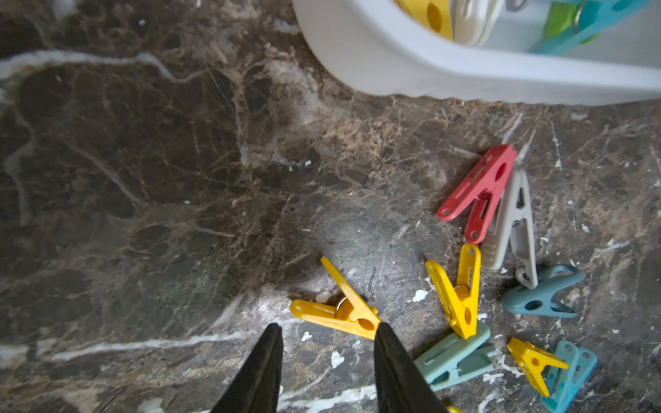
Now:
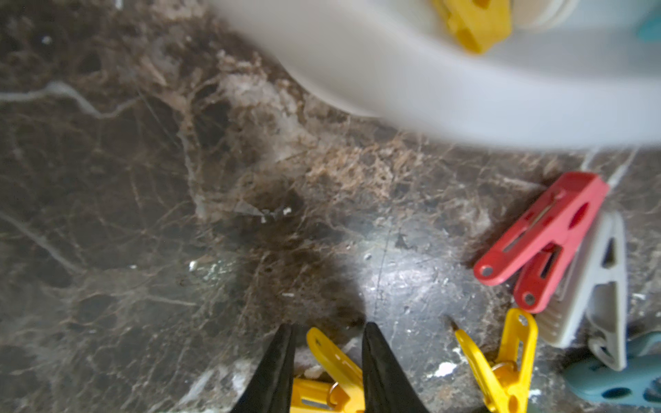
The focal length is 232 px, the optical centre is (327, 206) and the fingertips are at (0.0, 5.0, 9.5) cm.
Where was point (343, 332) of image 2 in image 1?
[346, 262]
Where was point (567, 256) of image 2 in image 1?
[496, 201]
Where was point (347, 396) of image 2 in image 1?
[351, 306]
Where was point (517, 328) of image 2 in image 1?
[468, 258]
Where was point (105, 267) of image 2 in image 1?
[164, 201]
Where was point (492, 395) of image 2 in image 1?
[453, 309]
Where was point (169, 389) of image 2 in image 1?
[205, 312]
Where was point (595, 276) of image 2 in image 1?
[513, 214]
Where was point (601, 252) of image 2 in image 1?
[515, 196]
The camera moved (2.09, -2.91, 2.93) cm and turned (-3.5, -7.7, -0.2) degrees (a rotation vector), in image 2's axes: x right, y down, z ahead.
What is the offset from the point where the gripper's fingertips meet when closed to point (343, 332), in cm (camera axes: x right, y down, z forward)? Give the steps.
Match in image 1: (346, 262)
Lens distortion: small
Without the rotation = (346, 262) rotated by (3.5, 7.7, 0.2) degrees = (377, 248)
Shift in y = 248 - 332 = -84 px
Pixels from centre = 248 - 206 = 42 px
Depth = (focal length · move down - pixels from centre · move ahead) / shift = (232 · (-2.91) - 42 · 2.93) / (-84) = (-675.12 - 123.06) / (-84) = -798.18 / (-84) = 9.5 cm
Right of the camera ≈ 0.7 cm
Down from the camera ≈ 4.8 cm
From the fingertips = (right, down, depth) - fingertips = (0.7, 4.8, 9.5) - (0.0, 5.0, 9.5) = (0.7, -0.2, 0.0) cm
Between the fingers? yes
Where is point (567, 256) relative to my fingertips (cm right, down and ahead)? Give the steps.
Match in image 1: (496, 201)
Lens distortion: small
Without the rotation = (496, 201) rotated by (3.5, 7.7, 0.2) degrees = (550, 186)
Shift in y = 186 - 256 = -70 px
Pixels from centre = 186 - 206 = -20 px
Depth = (focal length · move down - pixels from centre · move ahead) / shift = (232 · (-2.91) - (-20) · 2.93) / (-70) = (-675.12 - (-58.6)) / (-70) = -616.52 / (-70) = 8.8 cm
Right of the camera = (x - centre x) · depth / focal length = (567 - 327) · 8.8 / 232 = 9.1 cm
Down from the camera = (y - centre y) · depth / focal length = (256 - 206) · 8.8 / 232 = 1.9 cm
From the fingertips = (right, down, depth) - fingertips = (9.1, 1.9, 8.8) - (0.0, 5.0, 9.5) = (9.1, -3.1, -0.7) cm
Between the fingers? no
